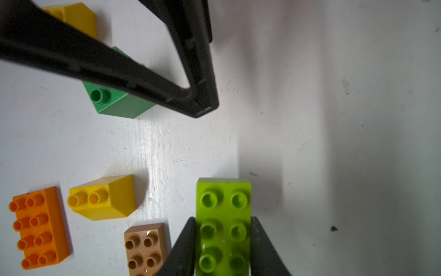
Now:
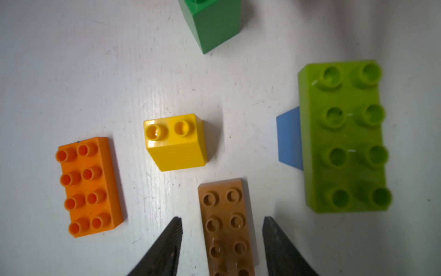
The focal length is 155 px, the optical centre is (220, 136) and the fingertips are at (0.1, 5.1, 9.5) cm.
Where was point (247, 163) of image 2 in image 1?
[168, 210]
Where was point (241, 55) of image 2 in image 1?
[163, 120]
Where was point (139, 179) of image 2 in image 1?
[82, 221]
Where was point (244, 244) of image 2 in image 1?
out of view
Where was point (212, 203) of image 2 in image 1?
[132, 247]
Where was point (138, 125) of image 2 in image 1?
[80, 177]
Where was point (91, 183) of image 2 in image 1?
[39, 227]
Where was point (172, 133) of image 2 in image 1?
[88, 201]
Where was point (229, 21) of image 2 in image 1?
[142, 102]
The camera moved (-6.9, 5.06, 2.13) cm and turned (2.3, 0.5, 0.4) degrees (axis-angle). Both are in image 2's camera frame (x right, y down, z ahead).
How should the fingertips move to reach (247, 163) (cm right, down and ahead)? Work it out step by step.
Match in image 1: (168, 210)
Lens distortion: small
With the camera's turn undone = (168, 210) rotated by (-2.3, -0.5, -0.4) degrees = (166, 218)
Parallax in x = 166 - 247 = -81 px
Pixels from centre = 166 - 220 = -54 px
Depth = (focal length * move right - pixels from centre * move ahead) / parallax = (155 * (-6.9) - (-54) * 2.13) / (-81) = (-1069.5 - (-115.02)) / (-81) = -954.48 / (-81) = 11.8 cm
Right of the camera ~ 2.0 cm
Down from the camera ~ 1.9 cm
From the fingertips = (right, down, depth) - fingertips = (2.0, 1.9, 11.8) - (0.1, 5.1, 9.5) = (1.9, -3.2, 2.3) cm
If I closed now, would that point be between the fingertips? no
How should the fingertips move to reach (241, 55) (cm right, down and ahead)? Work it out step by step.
Match in image 1: (163, 120)
Lens distortion: small
With the camera's turn undone = (163, 120) rotated by (-2.3, -0.5, -0.4) degrees = (162, 127)
Parallax in x = 162 - 241 = -79 px
Pixels from centre = 162 - 220 = -58 px
Depth = (focal length * move right - pixels from centre * move ahead) / parallax = (155 * (-6.9) - (-58) * 2.13) / (-79) = (-1069.5 - (-123.54)) / (-79) = -945.96 / (-79) = 12.0 cm
Right of the camera ~ 1.6 cm
Down from the camera ~ -5.8 cm
From the fingertips = (right, down, depth) - fingertips = (1.6, -5.8, 12.0) - (0.1, 5.1, 9.5) = (1.5, -10.9, 2.5) cm
If I closed now, would that point be between the fingertips? no
